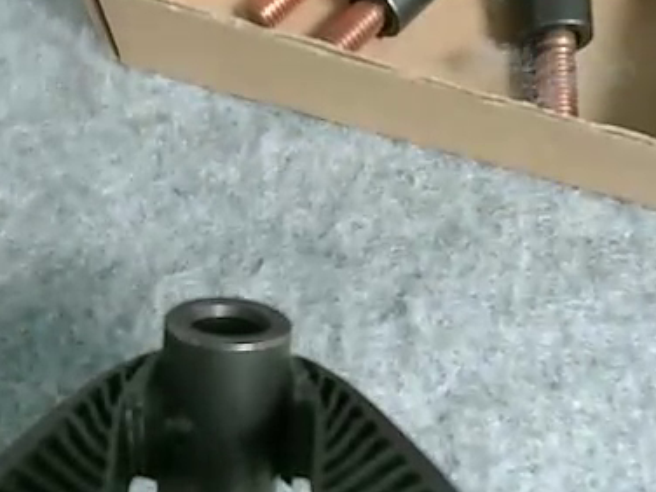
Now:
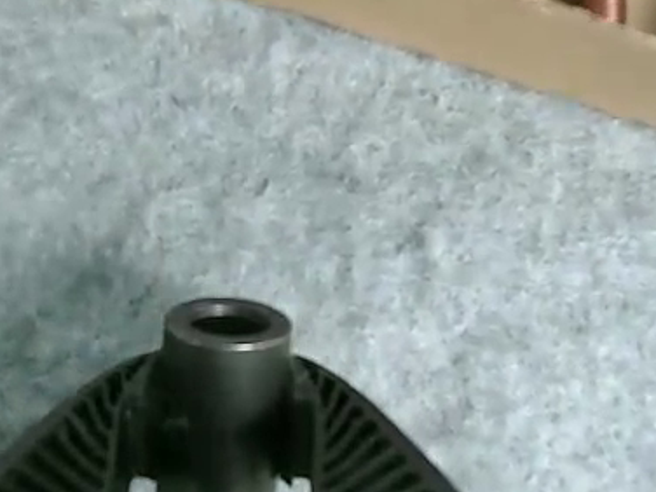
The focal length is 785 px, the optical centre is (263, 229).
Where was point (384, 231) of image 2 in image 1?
[369, 302]
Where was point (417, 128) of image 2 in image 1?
[397, 205]
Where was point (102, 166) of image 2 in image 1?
[112, 253]
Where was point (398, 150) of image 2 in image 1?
[380, 227]
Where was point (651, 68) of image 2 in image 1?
[598, 148]
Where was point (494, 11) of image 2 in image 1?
[455, 104]
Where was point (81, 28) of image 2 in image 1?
[90, 129]
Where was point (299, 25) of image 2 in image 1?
[285, 117]
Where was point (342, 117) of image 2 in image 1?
[328, 199]
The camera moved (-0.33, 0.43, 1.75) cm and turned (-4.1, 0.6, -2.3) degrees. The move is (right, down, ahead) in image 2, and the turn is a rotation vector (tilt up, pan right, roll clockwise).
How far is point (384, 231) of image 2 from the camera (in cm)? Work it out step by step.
In image 1: (369, 302)
Lens distortion: small
Corrected for the turn = (369, 302) rotated by (4.1, -0.6, 2.3) degrees = (358, 250)
Disparity in x = 358 - 384 = -26 px
Pixels from centre = 358 - 263 = 95 px
Depth = (focal length × move right - pixels from centre × move ahead) / disparity = (785 × (-0.33) - 95 × 1.75) / (-26) = (-259.05 - 166.25) / (-26) = -425.3 / (-26) = 16.4 cm
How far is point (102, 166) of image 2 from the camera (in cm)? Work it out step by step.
In image 1: (112, 253)
Lens distortion: small
Corrected for the turn = (112, 253) rotated by (4.1, -0.6, 2.3) degrees = (104, 191)
Disparity in y = 191 - 166 = 25 px
Pixels from centre = 191 - 229 = -38 px
Depth = (focal length × move down - pixels from centre × move ahead) / disparity = (785 × 0.43 - (-38) × 1.75) / 25 = (337.55 - (-66.5)) / 25 = 404.05 / 25 = 16.2 cm
